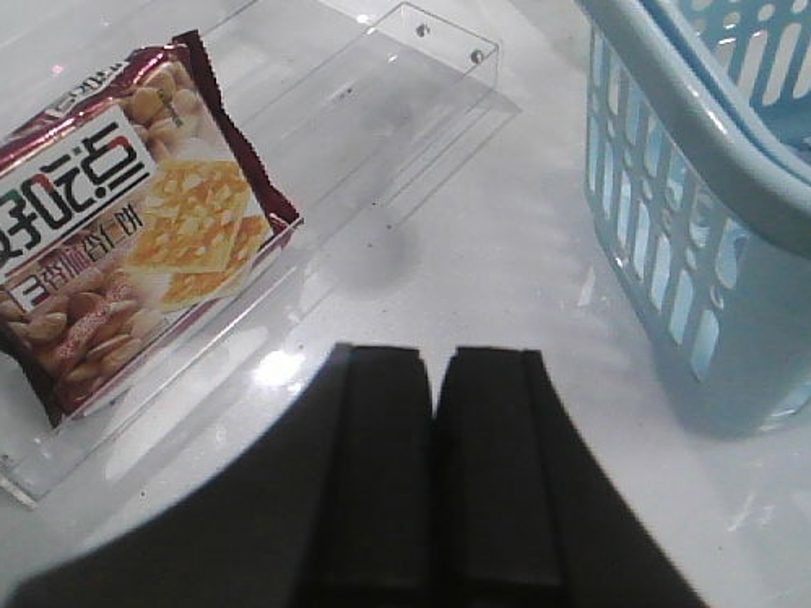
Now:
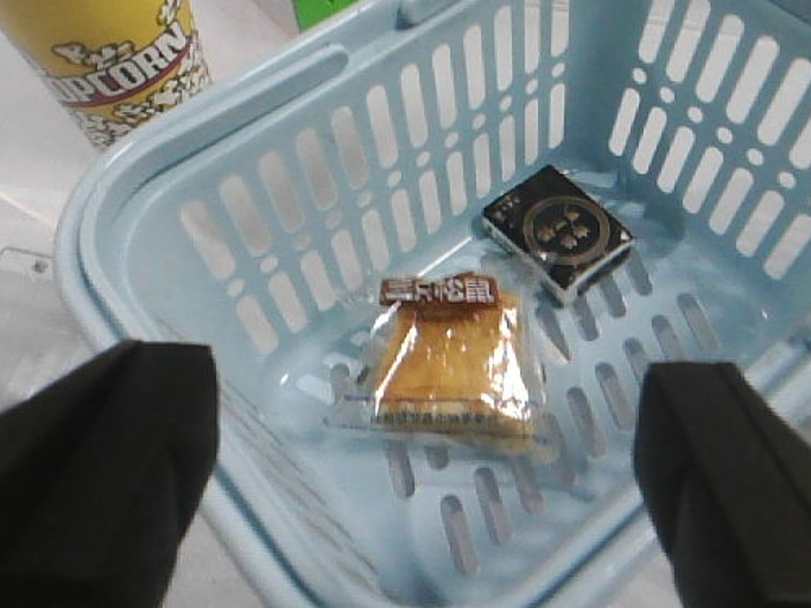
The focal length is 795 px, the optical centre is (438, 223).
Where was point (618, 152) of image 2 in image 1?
out of view
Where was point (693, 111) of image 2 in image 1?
out of view
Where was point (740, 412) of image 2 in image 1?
on the gripper
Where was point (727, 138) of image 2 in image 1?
out of view
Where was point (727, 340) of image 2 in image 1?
out of view
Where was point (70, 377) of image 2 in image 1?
on the gripper
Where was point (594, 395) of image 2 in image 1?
out of view
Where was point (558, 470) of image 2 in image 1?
out of view
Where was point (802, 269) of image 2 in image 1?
out of view
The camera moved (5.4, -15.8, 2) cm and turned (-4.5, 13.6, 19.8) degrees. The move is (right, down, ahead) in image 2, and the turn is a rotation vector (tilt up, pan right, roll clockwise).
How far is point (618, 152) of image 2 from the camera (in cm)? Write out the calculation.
Same point in image 1: out of view, so can't triangulate
Estimated depth: about 48.4 cm
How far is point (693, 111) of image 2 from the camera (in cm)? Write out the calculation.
Same point in image 1: out of view, so can't triangulate
Estimated depth: about 42.1 cm
